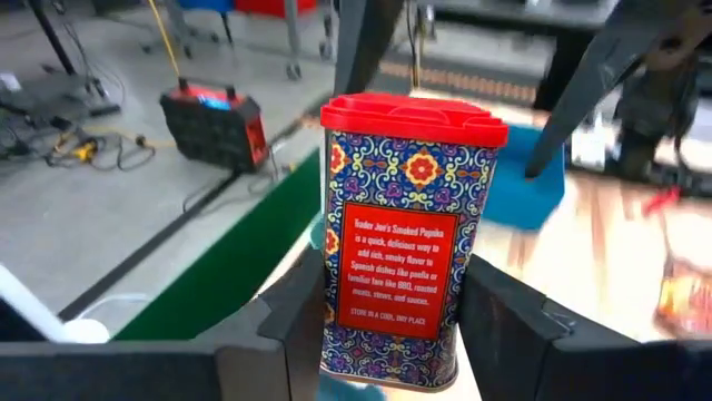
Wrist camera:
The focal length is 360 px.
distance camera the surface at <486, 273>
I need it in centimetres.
Approximately 8.9 cm
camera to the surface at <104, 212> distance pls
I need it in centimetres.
Approximately 178.9 cm
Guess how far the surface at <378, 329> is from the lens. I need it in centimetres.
Approximately 10.0 cm
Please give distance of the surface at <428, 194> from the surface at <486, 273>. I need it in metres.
Approximately 0.024 m
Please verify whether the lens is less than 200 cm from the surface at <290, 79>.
No
